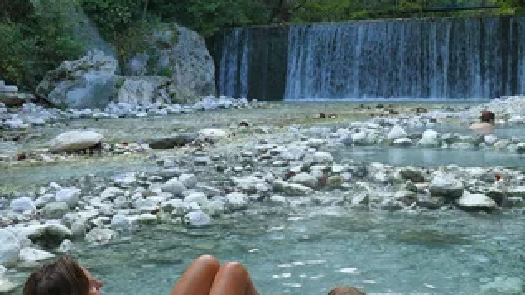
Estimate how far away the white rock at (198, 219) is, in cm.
446.5
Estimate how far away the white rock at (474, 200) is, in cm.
455.5
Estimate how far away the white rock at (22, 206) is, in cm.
481.2
